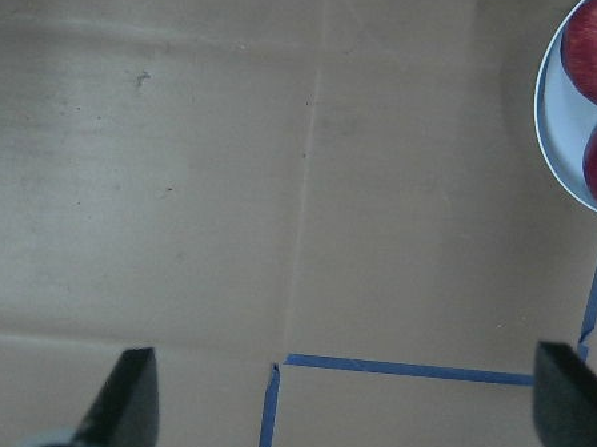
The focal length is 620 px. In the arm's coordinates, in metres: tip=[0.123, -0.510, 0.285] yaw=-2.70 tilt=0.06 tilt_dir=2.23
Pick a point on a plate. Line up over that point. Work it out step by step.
Plate: pixel (567, 117)
Where the gripper would land: (309, 153)
Gap right in the image ≈ 0.179 m
Gap up in the image ≈ 0.021 m
Image right, in the arm's axes = (cos(yaw), sin(yaw)) = (cos(-2.70), sin(-2.70)) = (-0.904, -0.427)
Image up, in the arm's axes = (-sin(yaw), cos(yaw)) = (0.427, -0.904)
Move = gap right × image right + gap up × image up = 0.179 × (-0.904, -0.427) + 0.021 × (0.427, -0.904) = (-0.153, -0.095) m
Target = tip + move = (0.123, -0.510) + (-0.153, -0.095) = (-0.030, -0.605) m
Distance to move = √((-0.153)² + (-0.095)²) = 0.180 m
Lined up to begin with (within 0.02 m)? 0.180 ≥ 0.02, so no
